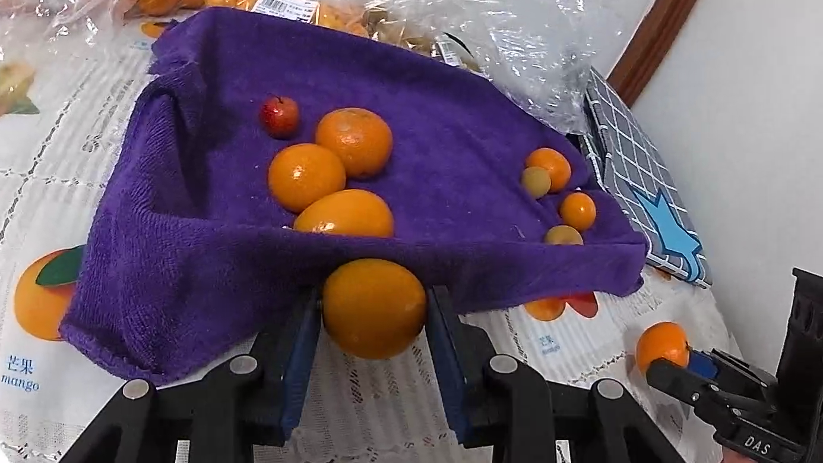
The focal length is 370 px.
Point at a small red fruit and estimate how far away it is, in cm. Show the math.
Pixel: (278, 115)
Endpoints: (259, 115), (299, 119)
Apparent size = sqrt((299 - 259)^2 + (119 - 115)^2) = 40 px
True size ≈ 2.2 cm
Depth = focal length * true size / apparent size = 370 * 2.2 / 40 = 20.4 cm
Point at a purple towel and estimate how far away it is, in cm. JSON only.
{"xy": [436, 122], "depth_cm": 29.3}
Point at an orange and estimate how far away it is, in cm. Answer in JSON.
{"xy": [374, 324], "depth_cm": 10.5}
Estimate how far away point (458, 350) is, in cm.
8.4
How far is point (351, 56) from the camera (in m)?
0.278
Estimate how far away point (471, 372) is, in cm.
7.6
